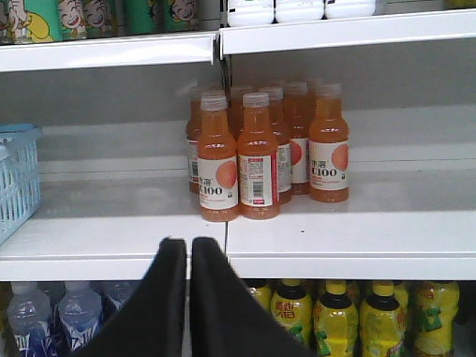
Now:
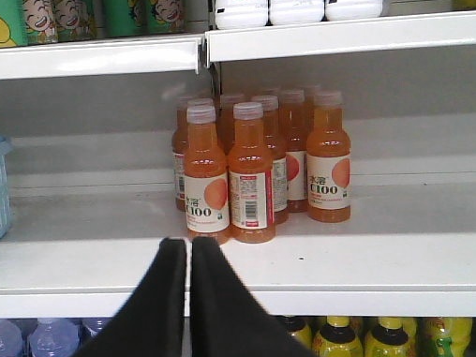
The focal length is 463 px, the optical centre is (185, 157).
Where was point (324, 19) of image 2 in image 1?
[324, 17]
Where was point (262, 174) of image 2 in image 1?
[268, 157]
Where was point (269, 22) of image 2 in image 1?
[275, 21]
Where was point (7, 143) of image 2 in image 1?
[38, 130]
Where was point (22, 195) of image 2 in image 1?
[48, 180]
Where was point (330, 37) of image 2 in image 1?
[330, 33]
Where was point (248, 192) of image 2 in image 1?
[256, 173]
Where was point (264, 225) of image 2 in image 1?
[270, 203]
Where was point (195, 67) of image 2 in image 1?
[210, 59]
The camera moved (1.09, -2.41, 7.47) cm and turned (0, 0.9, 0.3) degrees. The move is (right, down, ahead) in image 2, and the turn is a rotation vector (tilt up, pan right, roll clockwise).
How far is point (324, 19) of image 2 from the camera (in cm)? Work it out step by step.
Same point in image 1: (324, 17)
Lens distortion: small
With the camera's turn undone = (324, 17) rotated by (0, -0.9, -0.3) degrees = (315, 17)
Shift in x = 315 - 324 = -9 px, too small to triangulate
Depth by eye: about 54.6 cm
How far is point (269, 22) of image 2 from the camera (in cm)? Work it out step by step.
Same point in image 1: (275, 21)
Lens distortion: small
With the camera's turn undone = (275, 21) rotated by (0, -0.9, -0.3) degrees = (267, 21)
Shift in x = 267 - 269 = -2 px, too small to triangulate
Depth by eye: about 55.5 cm
